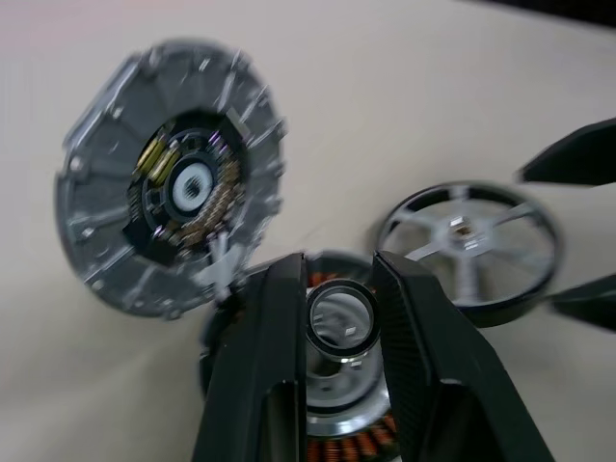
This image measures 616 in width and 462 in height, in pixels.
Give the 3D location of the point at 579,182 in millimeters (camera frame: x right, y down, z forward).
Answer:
(122, -22, 169)

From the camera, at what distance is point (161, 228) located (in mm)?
126

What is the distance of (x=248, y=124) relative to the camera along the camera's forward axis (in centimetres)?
14.2

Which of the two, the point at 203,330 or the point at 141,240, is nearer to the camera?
the point at 141,240

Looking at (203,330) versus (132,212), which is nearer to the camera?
(132,212)

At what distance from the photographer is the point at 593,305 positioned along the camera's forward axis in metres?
0.115

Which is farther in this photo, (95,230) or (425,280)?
(95,230)

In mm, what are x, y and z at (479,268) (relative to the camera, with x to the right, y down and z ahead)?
(92, 20, 204)

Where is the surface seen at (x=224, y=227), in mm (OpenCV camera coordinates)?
(-33, -2, 151)

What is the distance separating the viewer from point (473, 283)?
0.547 feet

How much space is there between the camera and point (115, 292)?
11.2cm

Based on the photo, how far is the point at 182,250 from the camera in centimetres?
13.6

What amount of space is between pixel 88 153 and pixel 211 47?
5.0 cm

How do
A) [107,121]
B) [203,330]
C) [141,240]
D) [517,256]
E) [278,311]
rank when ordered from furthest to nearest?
1. [517,256]
2. [203,330]
3. [141,240]
4. [107,121]
5. [278,311]

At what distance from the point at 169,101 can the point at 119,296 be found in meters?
0.060

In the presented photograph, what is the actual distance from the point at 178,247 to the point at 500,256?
0.139 metres

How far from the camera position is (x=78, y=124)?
3.60 inches

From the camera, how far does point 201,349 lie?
0.139 metres

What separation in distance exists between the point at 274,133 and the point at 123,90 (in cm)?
6.7

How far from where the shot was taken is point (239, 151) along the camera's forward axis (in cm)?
14.5

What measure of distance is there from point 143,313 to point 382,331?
0.079 metres

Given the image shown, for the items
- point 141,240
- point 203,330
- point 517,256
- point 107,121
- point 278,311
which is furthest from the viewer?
point 517,256

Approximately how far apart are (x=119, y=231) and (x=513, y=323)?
17.4 cm
